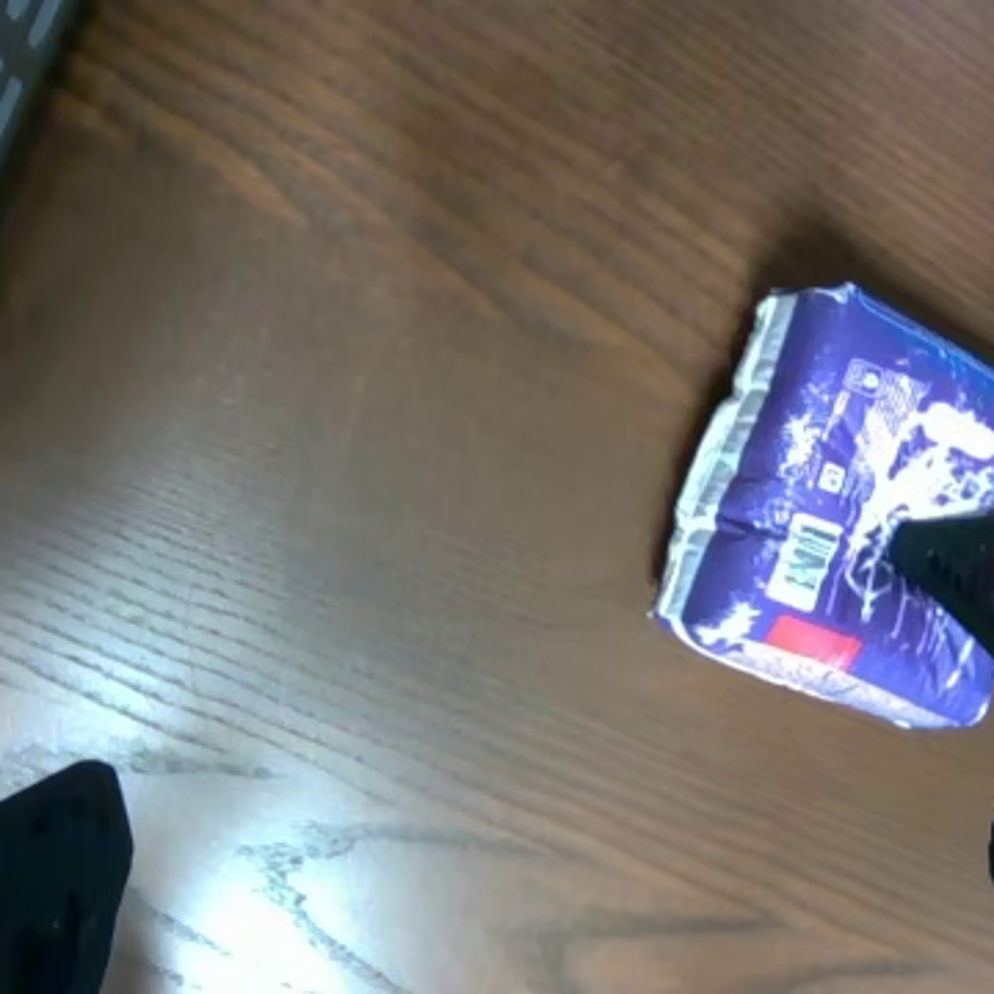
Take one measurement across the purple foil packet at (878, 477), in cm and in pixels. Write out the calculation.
Actual span ~ 13.0 cm
Edge pixels: (801, 689), (932, 331)
Span in the image = sqrt((932 - 801)**2 + (689 - 331)**2) = 381 px
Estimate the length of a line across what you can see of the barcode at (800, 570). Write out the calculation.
Actual span ~ 3.0 cm
Edge pixels: (788, 606), (819, 520)
Span in the image = sqrt((819 - 788)**2 + (606 - 520)**2) = 91 px
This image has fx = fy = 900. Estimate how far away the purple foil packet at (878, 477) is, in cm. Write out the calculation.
Distance from the camera = focal length * actual span / span in the image = 900 * 13.0 / 381 = 30.7 cm
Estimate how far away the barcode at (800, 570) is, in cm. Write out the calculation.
Distance from the camera = focal length * actual span / span in the image = 900 * 3.0 / 91 = 29.7 cm
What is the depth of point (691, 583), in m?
0.309
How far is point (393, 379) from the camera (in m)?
0.313
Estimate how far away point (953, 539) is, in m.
0.299
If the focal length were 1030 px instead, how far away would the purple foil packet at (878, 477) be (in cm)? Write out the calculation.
Distance from the camera = focal length * actual span / span in the image = 1030 * 13.0 / 381 = 35.1 cm
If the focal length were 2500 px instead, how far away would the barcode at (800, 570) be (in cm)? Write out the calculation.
Distance from the camera = focal length * actual span / span in the image = 2500 * 3.0 / 91 = 82.4 cm
